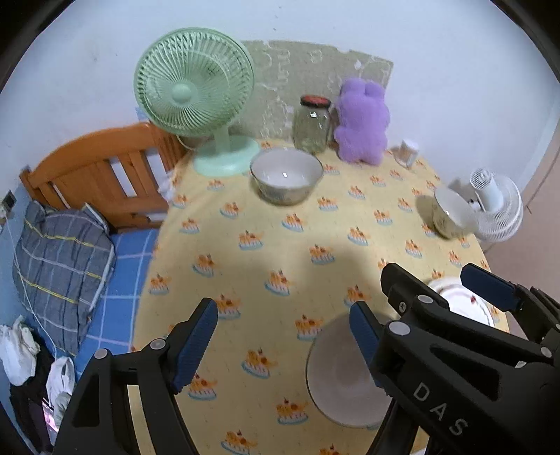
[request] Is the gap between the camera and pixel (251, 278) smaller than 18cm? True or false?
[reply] False
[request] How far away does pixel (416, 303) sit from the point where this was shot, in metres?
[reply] 0.070m
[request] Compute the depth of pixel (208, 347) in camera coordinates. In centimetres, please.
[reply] 24.6cm
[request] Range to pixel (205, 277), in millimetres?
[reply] 303mm
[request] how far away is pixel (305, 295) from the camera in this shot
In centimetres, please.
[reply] 29.6cm
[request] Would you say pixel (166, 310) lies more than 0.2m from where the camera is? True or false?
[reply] True
